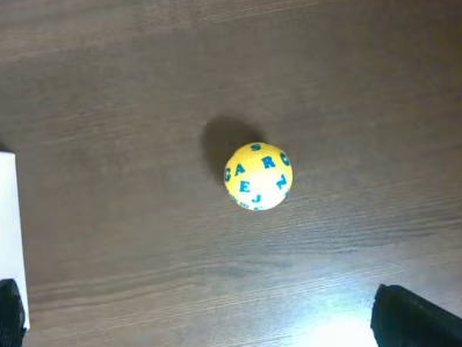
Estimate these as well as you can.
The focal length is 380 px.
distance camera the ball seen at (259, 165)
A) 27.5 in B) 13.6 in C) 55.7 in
B)
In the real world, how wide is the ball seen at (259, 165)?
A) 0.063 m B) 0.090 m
A)
